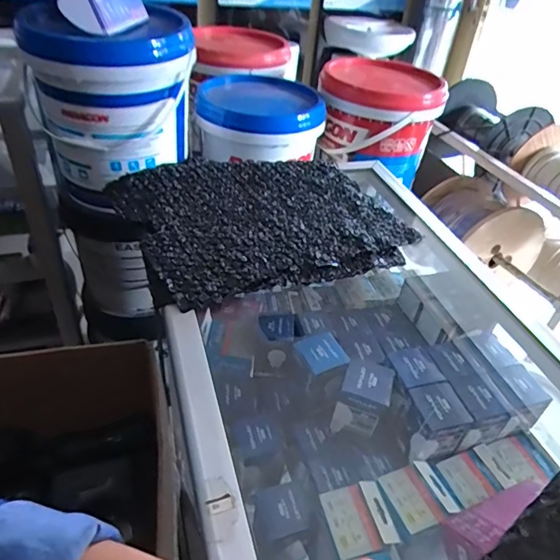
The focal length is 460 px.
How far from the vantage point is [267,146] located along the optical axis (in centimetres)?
102.3

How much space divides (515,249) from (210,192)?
3.843ft

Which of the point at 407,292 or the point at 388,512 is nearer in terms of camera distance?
the point at 388,512

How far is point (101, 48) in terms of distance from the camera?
0.769 m

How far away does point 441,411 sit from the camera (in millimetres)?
484

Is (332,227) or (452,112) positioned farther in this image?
(452,112)

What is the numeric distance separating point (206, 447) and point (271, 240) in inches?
11.21

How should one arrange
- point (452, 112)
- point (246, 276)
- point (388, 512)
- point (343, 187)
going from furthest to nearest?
point (452, 112), point (343, 187), point (246, 276), point (388, 512)

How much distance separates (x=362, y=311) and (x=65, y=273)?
3.996 ft

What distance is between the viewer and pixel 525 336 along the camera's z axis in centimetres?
55.2

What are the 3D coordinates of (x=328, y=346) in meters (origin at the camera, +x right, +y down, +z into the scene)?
(0.057, 0.078, 0.544)

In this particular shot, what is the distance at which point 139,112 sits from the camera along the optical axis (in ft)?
2.799

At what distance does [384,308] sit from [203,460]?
34.4 centimetres

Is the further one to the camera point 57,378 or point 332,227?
point 57,378

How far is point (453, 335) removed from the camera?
1.837 feet

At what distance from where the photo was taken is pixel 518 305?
1.480m

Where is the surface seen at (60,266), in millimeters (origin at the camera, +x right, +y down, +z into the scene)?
(-710, -44, 1503)

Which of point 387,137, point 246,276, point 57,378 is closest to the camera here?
point 246,276

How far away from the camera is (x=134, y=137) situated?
2.876 feet

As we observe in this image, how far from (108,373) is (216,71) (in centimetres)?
79.4

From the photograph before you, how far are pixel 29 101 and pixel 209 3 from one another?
1882 mm

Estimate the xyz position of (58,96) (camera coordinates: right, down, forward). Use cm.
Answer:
(-40.4, -33.4, 84.7)

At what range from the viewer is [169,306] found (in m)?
0.475
